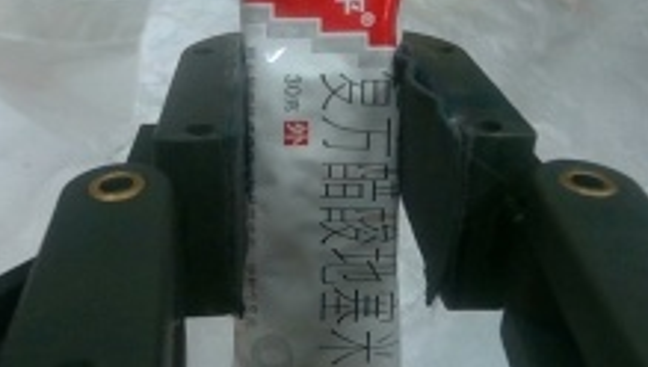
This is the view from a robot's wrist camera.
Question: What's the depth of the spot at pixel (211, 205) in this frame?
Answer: 7.7 centimetres

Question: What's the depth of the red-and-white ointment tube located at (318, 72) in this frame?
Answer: 9.4 centimetres

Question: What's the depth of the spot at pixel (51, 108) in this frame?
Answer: 22.3 centimetres

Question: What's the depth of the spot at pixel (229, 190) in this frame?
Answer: 7.7 centimetres

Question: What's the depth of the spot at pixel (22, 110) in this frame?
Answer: 22.1 centimetres

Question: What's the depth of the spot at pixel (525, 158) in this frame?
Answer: 7.9 centimetres

